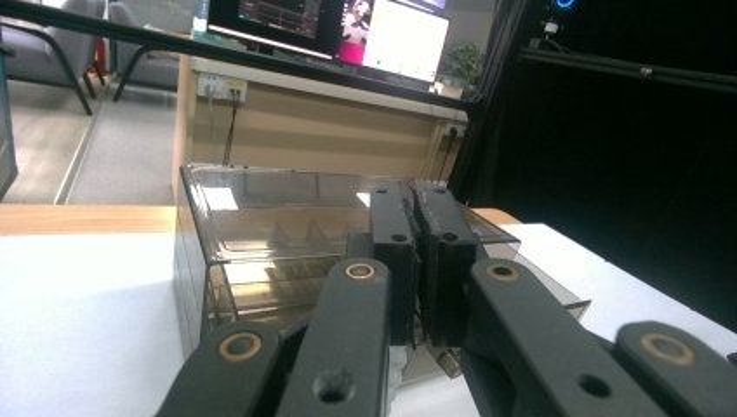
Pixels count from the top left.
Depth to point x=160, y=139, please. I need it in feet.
8.2 ft

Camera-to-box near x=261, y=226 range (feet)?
0.7 ft

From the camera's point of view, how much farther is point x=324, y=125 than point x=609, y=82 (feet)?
1.4 ft

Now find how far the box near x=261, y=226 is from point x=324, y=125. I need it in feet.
4.6 ft

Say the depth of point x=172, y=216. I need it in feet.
1.4 ft

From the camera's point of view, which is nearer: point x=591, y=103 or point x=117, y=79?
point x=591, y=103

